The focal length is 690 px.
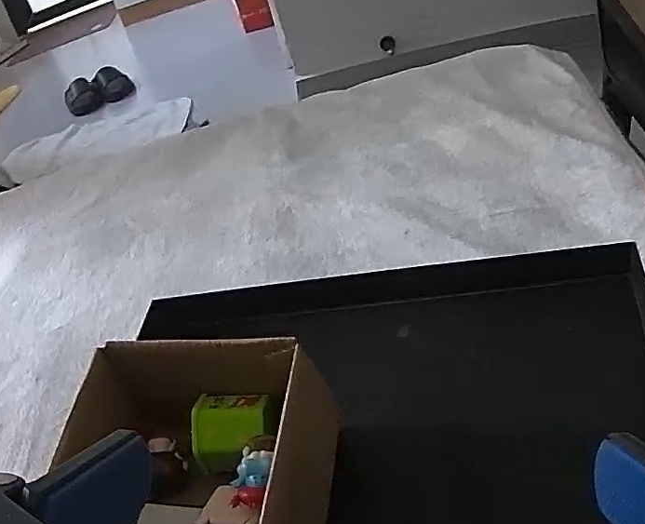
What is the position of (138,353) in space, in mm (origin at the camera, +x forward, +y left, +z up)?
(410, 112, -55)

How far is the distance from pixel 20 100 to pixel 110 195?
6.081 ft

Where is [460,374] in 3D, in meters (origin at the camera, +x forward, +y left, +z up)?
(0.442, -0.089, -0.073)

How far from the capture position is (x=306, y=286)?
503 millimetres

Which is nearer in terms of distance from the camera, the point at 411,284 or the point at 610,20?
the point at 411,284

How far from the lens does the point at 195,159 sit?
762 millimetres

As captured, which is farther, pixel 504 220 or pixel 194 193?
pixel 194 193

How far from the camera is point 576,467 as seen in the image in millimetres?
371

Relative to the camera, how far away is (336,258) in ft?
1.88

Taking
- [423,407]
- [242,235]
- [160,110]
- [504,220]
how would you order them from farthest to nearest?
[160,110] → [242,235] → [504,220] → [423,407]

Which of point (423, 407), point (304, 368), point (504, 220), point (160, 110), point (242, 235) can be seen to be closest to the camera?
point (304, 368)

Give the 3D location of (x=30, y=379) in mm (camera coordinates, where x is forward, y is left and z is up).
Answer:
(556, 253, -100)

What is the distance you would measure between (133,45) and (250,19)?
1.762 ft

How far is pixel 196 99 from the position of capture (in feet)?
6.12

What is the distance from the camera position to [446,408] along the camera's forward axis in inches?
16.85

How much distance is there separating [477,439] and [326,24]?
1.33m

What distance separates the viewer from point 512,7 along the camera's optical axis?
5.061 ft

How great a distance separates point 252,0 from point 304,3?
582 mm

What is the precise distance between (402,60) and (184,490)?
4.435 ft

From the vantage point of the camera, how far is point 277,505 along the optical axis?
1.052 feet

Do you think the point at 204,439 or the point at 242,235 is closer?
the point at 204,439

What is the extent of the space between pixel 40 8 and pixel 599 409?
3179mm

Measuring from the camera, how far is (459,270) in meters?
0.47
